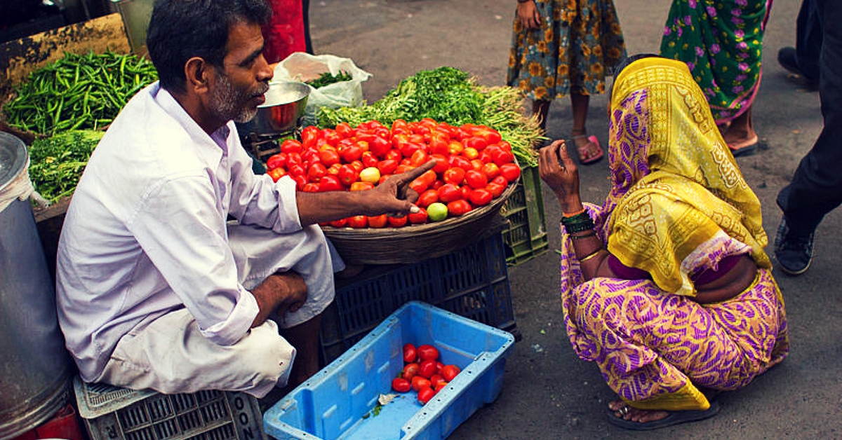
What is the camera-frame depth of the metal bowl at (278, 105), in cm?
381.2
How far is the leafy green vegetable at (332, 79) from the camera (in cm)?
464.8
